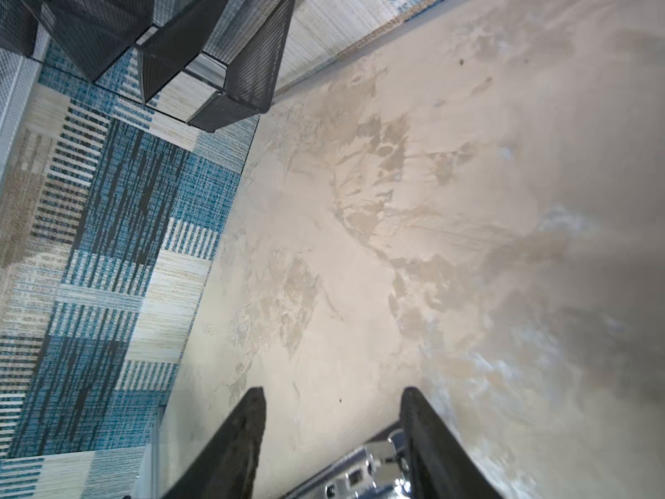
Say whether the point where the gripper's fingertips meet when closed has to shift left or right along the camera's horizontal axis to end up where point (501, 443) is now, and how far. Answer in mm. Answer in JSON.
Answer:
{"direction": "right", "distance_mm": 75}

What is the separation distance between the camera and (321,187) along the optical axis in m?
0.306

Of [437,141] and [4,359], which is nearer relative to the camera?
[437,141]

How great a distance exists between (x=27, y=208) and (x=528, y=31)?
747 mm

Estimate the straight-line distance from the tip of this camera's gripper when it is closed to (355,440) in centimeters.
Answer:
11.5

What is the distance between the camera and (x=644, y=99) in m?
0.112

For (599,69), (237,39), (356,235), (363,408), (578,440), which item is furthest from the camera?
(237,39)

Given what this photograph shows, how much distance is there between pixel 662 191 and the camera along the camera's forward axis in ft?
0.334

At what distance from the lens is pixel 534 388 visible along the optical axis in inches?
4.64

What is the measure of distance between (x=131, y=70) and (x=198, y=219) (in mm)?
291

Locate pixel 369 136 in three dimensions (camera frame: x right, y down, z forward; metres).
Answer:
(0.034, -0.097, 0.258)

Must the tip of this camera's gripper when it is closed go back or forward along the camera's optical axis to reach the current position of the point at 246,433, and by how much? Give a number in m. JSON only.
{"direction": "back", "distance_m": 0.019}

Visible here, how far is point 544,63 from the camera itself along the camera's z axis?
14.6cm

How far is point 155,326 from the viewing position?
25.82 inches

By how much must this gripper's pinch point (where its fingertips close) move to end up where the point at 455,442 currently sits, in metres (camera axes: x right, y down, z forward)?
(0.031, -0.005, -0.025)

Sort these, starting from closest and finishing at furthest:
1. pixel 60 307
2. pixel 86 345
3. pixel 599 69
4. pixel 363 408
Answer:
pixel 599 69
pixel 363 408
pixel 60 307
pixel 86 345

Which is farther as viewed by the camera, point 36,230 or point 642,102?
point 36,230

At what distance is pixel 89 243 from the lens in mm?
560

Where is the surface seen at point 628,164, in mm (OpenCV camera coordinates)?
(118, -32, 111)

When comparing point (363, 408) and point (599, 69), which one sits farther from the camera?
point (363, 408)

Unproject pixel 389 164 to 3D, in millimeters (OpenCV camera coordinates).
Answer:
(46, -64, 225)

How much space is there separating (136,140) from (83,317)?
0.360m

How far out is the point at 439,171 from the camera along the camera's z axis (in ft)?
0.606

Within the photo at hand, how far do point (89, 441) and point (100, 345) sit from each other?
22.1cm

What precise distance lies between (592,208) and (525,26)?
0.371 ft

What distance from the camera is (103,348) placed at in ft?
2.012

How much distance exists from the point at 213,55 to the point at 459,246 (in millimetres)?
564
